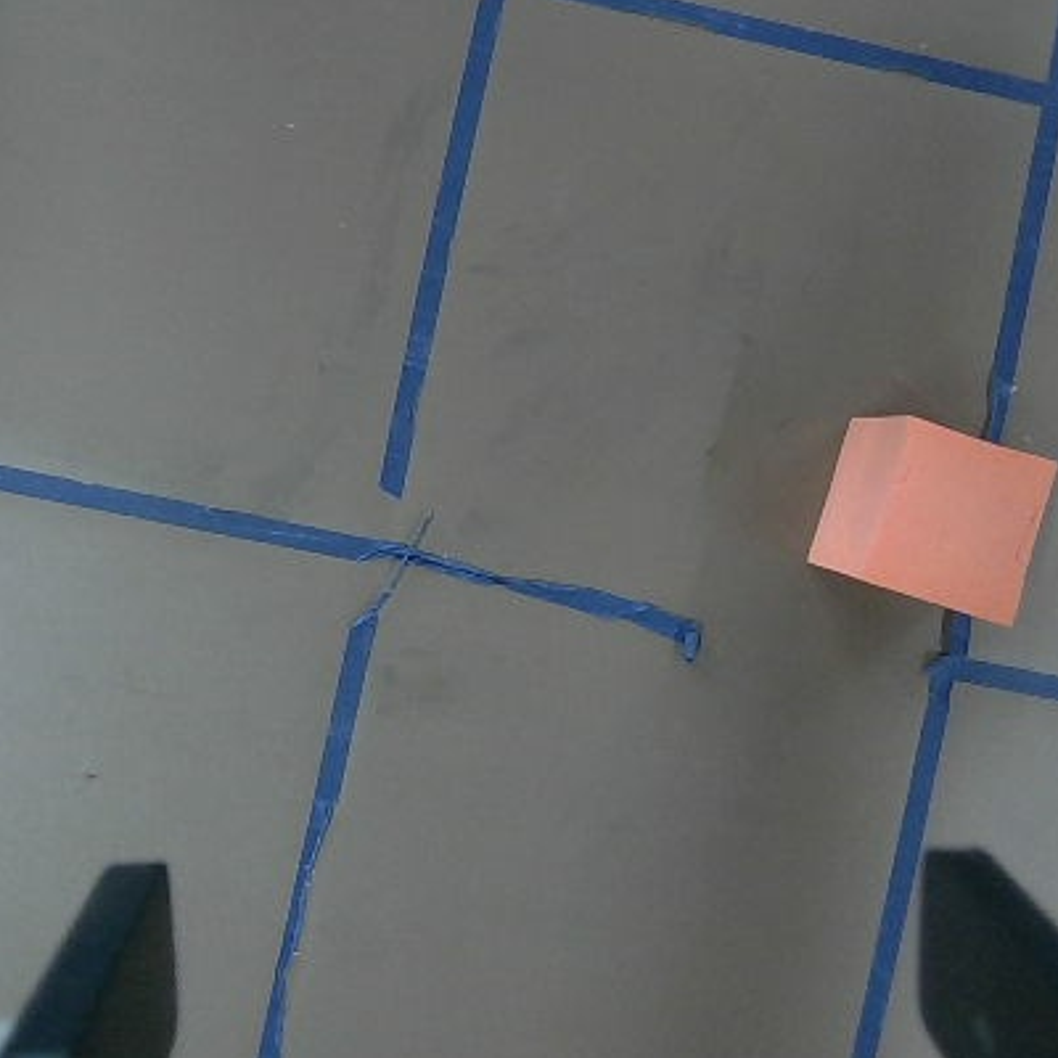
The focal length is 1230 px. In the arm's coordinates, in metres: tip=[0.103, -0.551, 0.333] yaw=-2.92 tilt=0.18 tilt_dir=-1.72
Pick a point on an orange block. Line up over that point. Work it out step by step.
Orange block: pixel (932, 511)
Going straight down, the gripper lands at: (432, 639)
Offset right in the image ≈ 0.177 m
Offset up in the image ≈ 0.047 m
Image right, in the arm's axes = (cos(yaw), sin(yaw)) = (cos(-2.92), sin(-2.92)) = (-0.976, -0.220)
Image up, in the arm's axes = (-sin(yaw), cos(yaw)) = (0.220, -0.976)
Move = offset right · image right + offset up · image up = 0.177 · (-0.976, -0.220) + 0.047 · (0.220, -0.976) = (-0.162, -0.085) m
New position = tip + move = (0.103, -0.551) + (-0.162, -0.085) = (-0.059, -0.636) m
Distance to move = √((-0.162)² + (-0.085)²) = 0.183 m
Lined up before moving (within 0.02 m)? 0.183 ≥ 0.02, so no
